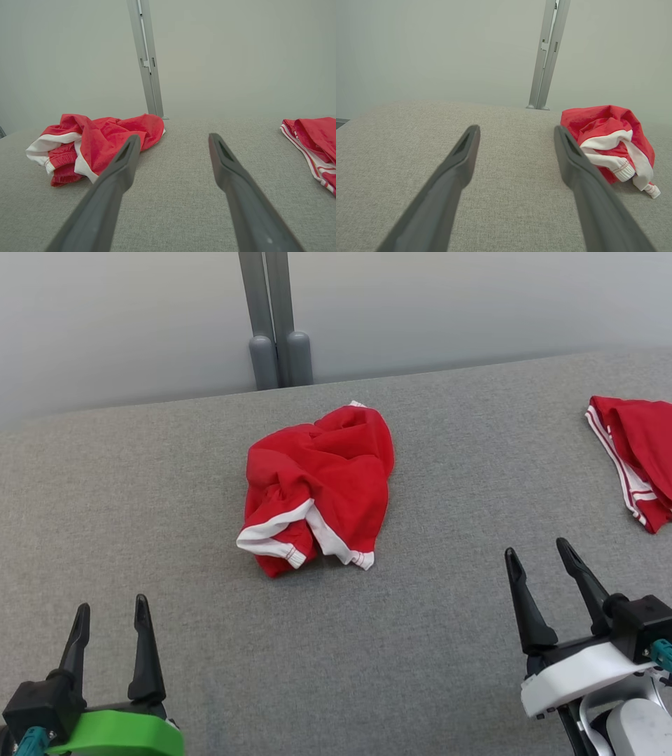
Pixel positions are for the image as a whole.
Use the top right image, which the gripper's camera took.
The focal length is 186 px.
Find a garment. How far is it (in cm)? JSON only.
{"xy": [610, 139], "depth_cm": 21.2}
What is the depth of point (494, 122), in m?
0.376
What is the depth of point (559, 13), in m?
0.624
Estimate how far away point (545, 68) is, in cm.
71.4
